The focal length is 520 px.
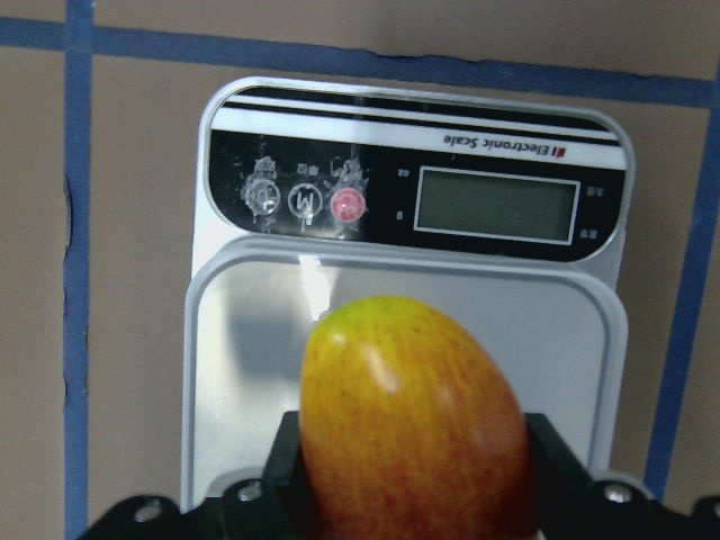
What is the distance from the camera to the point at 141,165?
7.71 inches

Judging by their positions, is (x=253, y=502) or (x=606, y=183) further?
(x=606, y=183)

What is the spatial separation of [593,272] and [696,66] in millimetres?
90

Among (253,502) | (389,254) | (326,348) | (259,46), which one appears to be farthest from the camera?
(259,46)

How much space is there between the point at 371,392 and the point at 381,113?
92 mm

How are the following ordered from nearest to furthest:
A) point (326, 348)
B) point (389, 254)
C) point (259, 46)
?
point (326, 348)
point (389, 254)
point (259, 46)

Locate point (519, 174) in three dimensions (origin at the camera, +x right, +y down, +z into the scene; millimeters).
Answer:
(52, -33, 175)

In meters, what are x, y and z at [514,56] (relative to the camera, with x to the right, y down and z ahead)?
(0.056, -0.080, 0.193)

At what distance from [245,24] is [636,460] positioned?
0.229 m

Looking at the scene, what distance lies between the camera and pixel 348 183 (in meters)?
0.174

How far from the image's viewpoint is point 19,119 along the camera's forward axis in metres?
0.194

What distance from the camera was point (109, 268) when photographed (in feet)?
0.658

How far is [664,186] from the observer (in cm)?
20.0

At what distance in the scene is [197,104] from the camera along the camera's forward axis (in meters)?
0.193

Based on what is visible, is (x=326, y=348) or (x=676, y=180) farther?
(x=676, y=180)

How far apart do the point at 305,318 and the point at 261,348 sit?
0.017 m

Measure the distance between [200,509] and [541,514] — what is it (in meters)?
0.084

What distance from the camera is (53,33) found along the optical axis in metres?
0.190

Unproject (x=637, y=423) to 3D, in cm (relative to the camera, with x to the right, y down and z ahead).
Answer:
(11.1, 6.2, 21.2)

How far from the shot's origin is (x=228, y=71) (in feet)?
0.629

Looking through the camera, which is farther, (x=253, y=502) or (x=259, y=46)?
(x=259, y=46)

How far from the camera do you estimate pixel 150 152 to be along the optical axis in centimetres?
19.5

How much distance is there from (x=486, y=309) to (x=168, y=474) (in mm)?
144
